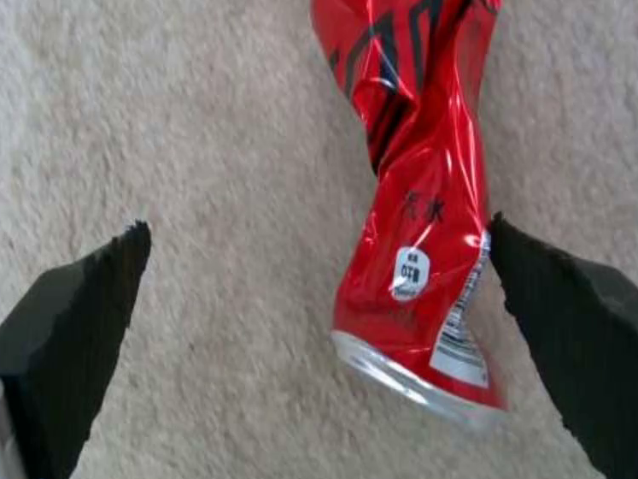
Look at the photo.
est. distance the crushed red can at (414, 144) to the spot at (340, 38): 3.4 cm
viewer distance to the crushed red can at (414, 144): 12.0 cm
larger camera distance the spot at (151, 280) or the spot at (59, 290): the spot at (151, 280)
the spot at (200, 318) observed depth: 18.9 cm
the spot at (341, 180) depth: 17.3 cm
